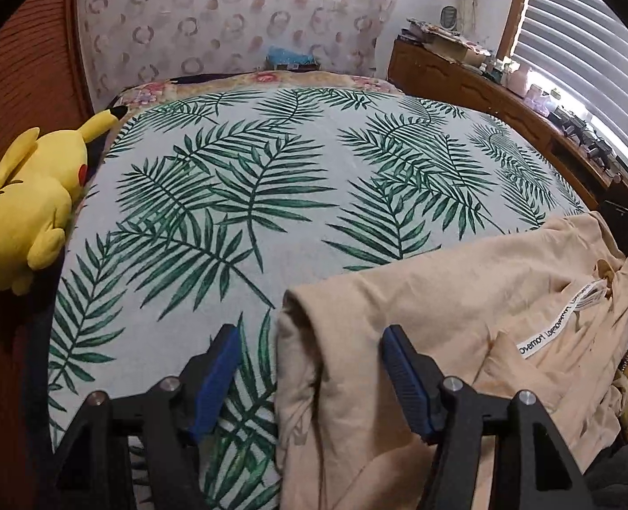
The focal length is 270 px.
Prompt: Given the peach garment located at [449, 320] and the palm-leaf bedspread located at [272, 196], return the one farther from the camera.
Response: The palm-leaf bedspread

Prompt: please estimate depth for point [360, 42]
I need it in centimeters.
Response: Roughly 163.3cm

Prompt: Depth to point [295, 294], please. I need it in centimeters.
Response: Roughly 11.5cm

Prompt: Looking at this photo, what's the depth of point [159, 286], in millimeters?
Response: Roughly 134mm

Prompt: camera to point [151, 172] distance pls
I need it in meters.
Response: Roughly 0.191m

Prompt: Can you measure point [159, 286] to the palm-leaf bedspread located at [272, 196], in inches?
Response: Roughly 3.8in

